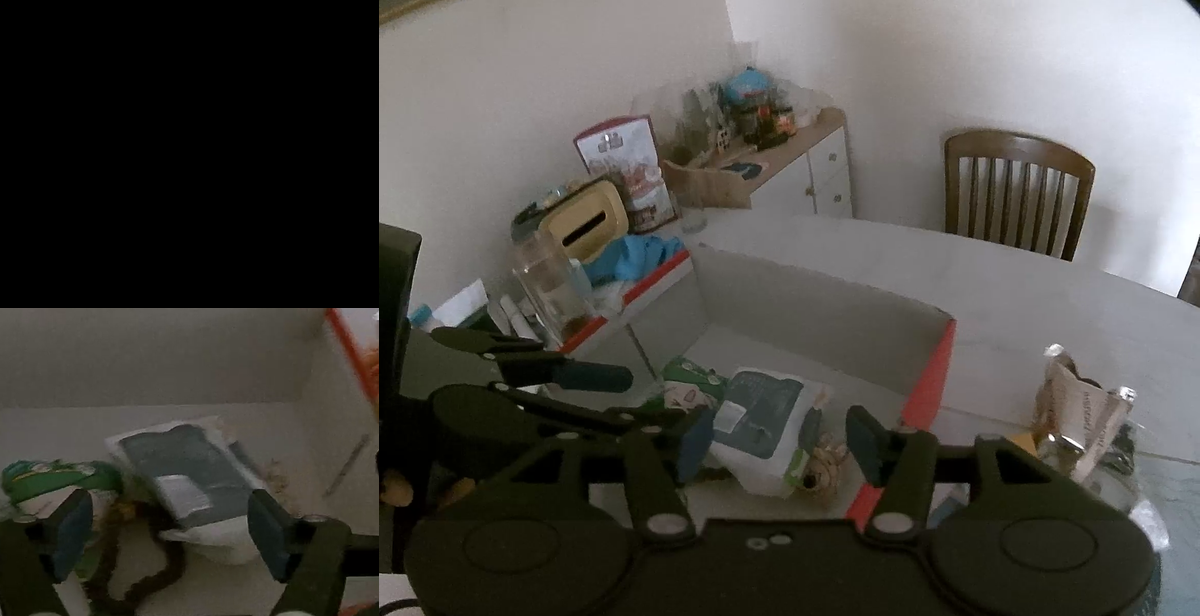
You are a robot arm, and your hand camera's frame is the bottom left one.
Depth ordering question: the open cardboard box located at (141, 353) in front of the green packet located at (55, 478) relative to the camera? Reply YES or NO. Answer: NO
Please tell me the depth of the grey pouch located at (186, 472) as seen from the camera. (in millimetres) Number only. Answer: 249
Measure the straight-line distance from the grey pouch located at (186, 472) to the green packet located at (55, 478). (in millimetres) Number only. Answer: 79
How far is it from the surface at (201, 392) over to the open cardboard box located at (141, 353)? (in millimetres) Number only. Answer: 63
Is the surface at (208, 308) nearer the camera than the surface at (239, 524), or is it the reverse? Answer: surface at (239, 524)
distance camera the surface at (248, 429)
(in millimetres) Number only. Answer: 342
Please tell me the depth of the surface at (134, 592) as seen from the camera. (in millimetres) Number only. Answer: 257
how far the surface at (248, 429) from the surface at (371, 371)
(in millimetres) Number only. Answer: 162
